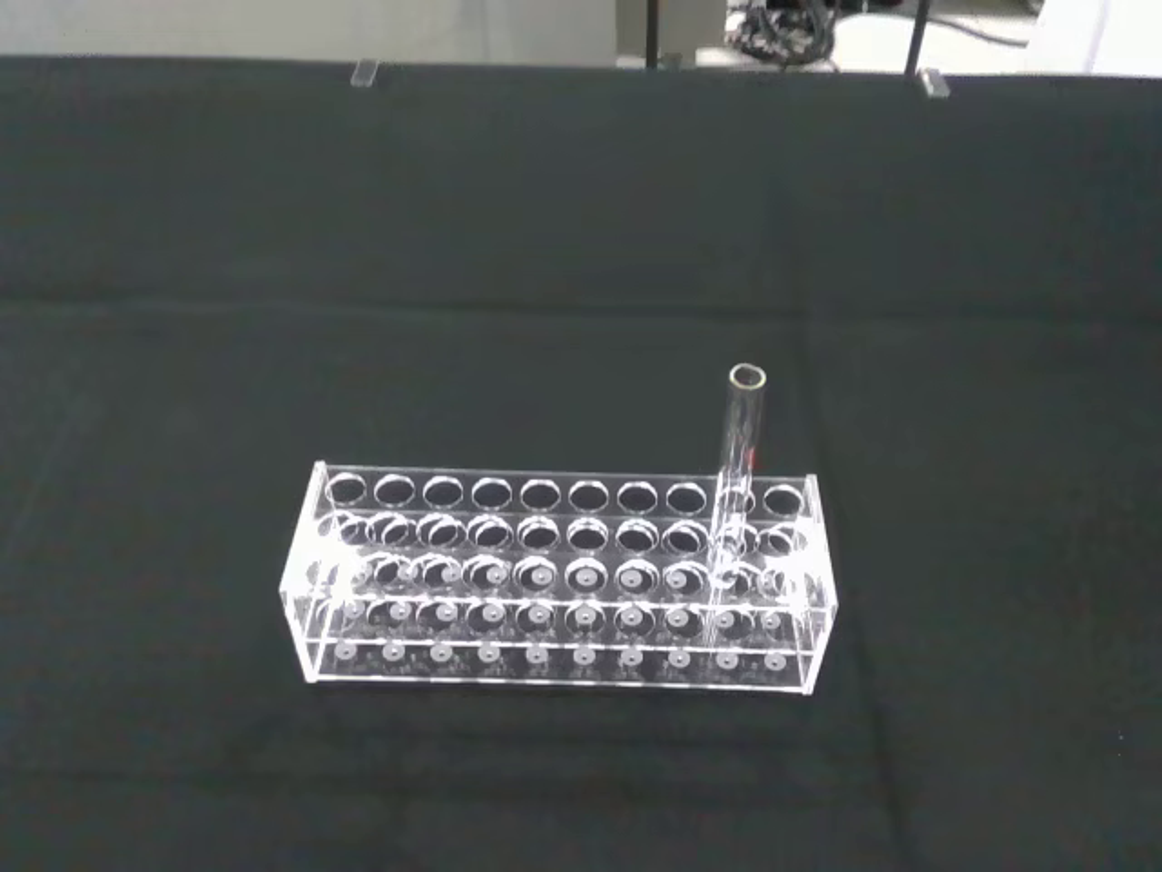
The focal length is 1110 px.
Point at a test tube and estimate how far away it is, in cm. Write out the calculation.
Position in the image: (748, 380)
Edge pixels: (722, 585), (748, 364)
Span in the image = √((748 - 722)² + (585 - 364)²) = 223 px
Actual span ≈ 10.8 cm
Depth = focal length · actual span / span in the image = 1110 · 10.8 / 223 = 53.8 cm
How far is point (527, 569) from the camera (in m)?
0.54
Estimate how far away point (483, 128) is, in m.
0.92
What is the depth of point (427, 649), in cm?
55.0
